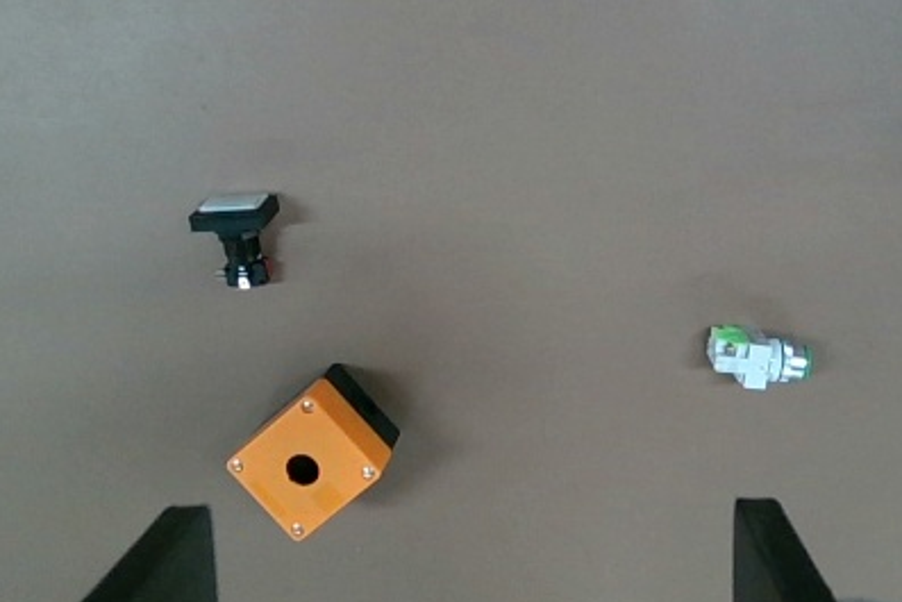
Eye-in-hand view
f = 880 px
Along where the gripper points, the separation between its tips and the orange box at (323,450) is 38.5 cm.
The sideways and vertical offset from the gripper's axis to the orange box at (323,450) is 12.5 cm to the left and 13.9 cm down.
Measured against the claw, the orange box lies left.
